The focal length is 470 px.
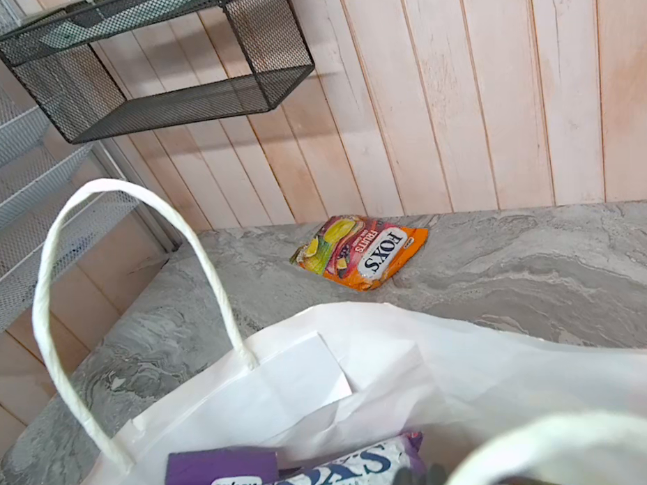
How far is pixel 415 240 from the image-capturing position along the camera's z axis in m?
0.641

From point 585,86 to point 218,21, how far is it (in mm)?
478

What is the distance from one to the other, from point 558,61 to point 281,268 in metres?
0.478

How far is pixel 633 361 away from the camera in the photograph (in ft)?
0.484

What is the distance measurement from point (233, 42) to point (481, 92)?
1.120 feet

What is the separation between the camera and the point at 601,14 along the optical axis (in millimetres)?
439

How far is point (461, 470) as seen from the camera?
3.17 inches

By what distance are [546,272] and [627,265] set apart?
90mm

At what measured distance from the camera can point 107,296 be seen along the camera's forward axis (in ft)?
2.934

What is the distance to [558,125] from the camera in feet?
1.727

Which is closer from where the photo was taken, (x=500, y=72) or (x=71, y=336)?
(x=500, y=72)

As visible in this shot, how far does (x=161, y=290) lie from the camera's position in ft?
2.756

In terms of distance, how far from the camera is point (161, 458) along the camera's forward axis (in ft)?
0.752

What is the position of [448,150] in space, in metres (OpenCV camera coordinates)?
(0.173, -0.118, 0.616)

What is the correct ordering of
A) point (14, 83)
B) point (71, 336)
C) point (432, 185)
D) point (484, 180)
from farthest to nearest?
point (71, 336)
point (14, 83)
point (432, 185)
point (484, 180)

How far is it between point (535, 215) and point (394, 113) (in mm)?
231

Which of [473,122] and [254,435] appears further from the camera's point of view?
[473,122]

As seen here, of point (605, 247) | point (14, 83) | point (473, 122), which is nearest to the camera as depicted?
point (605, 247)

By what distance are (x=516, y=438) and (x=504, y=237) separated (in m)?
0.554

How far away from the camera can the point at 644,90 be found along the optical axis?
459 millimetres

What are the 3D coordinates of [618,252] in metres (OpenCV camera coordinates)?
(0.343, 0.012, 0.489)

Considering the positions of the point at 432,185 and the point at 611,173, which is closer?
the point at 611,173

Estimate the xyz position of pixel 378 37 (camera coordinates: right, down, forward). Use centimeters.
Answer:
(7.0, -23.8, 56.8)
